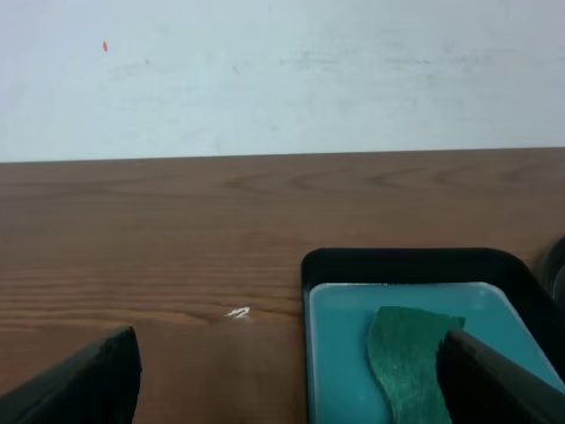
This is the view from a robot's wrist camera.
**Work out how far point <525, 108> is from the camera's viewpoint. Answer in cm. No need to be exact.**
60

**In three-dimensional space, how far apart are point <337, 203> and point <351, 193>, in cm? No need to be exact.**
3

**Along the viewing direction, how far away is point <351, 193>, in cm? No need to be exact.**
49

**Depth to point <337, 250>, please. Answer in cm. No need to be exact.**
32

**From where this photo was taken, how far away is point <305, 106>, in cm? No need to be exact.**
56

**the camera and point <81, 389> less than 13 cm apart? Yes or no?**
Yes

